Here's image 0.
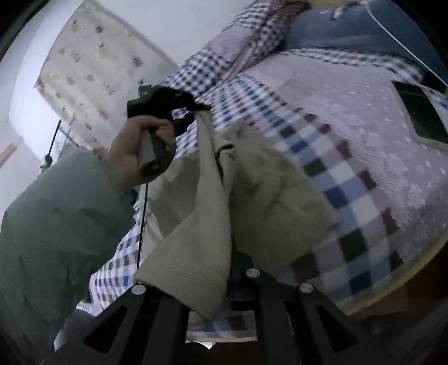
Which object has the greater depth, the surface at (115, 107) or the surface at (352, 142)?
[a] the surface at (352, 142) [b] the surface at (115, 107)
b
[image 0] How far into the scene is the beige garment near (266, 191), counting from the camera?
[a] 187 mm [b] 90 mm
a
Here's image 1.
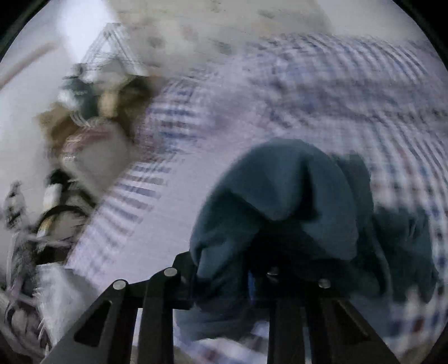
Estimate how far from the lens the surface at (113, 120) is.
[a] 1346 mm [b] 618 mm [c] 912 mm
c
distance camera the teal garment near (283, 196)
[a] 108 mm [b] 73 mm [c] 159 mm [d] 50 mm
b
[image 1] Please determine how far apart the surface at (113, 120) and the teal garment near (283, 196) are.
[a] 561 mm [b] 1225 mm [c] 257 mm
b
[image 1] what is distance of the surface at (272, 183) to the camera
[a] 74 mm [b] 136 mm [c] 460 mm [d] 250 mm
a
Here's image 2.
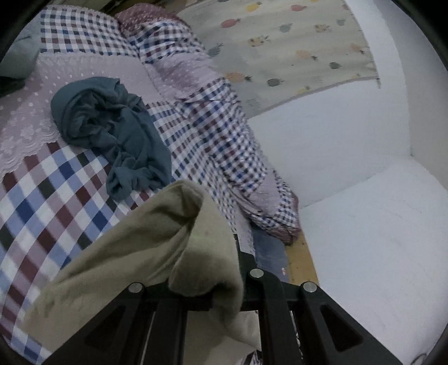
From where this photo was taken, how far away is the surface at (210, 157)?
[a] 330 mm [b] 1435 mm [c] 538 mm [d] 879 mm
d
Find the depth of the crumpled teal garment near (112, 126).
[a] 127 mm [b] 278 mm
b
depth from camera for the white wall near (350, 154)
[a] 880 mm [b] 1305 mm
b
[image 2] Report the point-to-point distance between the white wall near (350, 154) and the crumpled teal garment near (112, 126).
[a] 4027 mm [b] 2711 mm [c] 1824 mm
c
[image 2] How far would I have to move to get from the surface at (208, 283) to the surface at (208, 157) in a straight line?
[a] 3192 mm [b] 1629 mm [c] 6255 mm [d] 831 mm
d
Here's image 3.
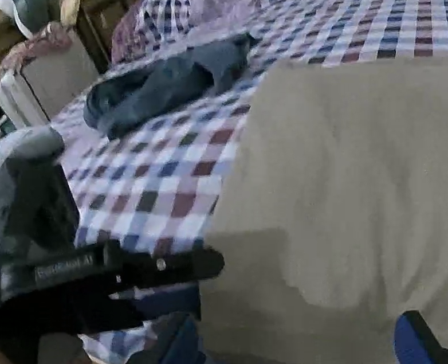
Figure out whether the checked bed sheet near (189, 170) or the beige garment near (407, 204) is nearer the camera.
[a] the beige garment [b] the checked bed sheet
a
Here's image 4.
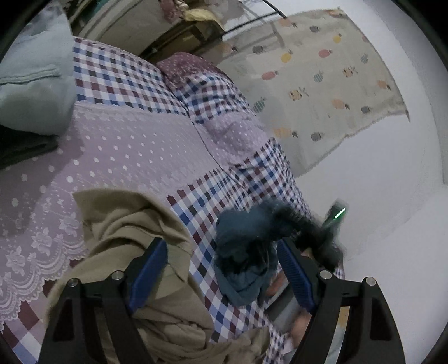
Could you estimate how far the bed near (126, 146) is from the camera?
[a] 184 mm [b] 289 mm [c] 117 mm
b
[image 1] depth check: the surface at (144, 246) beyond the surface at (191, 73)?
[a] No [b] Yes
a
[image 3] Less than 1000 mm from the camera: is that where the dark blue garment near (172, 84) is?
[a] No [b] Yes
b
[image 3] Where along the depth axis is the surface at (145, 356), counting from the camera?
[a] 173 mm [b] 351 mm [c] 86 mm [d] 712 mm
c
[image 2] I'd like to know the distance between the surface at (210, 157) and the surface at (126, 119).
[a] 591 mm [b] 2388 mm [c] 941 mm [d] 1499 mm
a
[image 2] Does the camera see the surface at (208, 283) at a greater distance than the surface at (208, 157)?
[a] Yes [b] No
b
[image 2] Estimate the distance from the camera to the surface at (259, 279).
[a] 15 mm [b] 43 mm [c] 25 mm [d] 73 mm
d
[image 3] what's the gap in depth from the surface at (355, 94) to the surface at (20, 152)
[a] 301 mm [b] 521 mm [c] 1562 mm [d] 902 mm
a
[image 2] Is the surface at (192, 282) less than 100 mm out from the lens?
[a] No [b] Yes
b
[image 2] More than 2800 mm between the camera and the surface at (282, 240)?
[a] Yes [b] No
b
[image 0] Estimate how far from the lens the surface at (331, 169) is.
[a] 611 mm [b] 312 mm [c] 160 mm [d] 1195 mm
c
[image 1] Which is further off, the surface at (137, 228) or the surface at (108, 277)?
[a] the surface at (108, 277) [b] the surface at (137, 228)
b
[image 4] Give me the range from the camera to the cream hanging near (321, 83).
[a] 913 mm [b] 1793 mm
a
